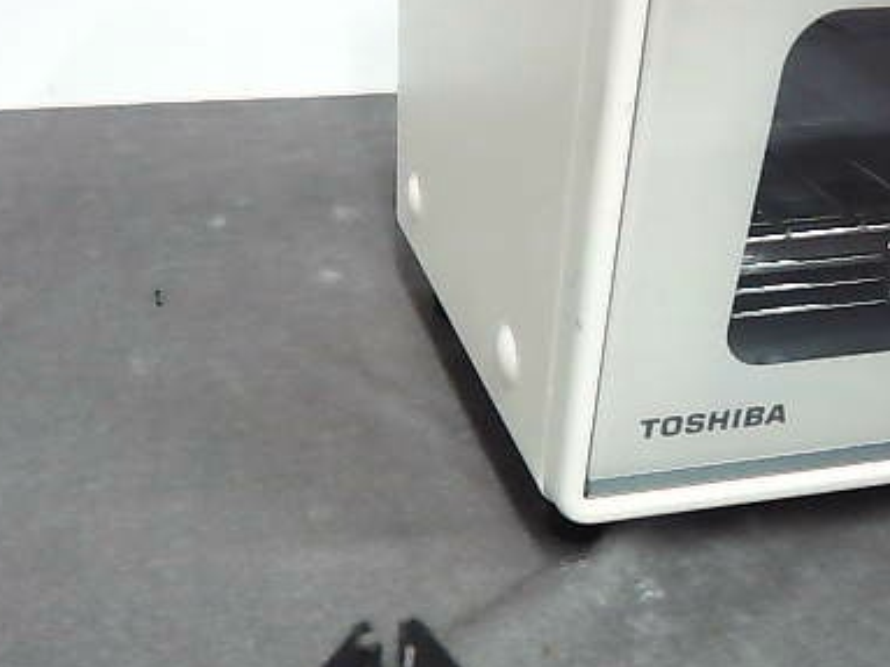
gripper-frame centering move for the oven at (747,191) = right: 8.2 cm, up: 3.2 cm
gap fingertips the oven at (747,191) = 15.7 cm
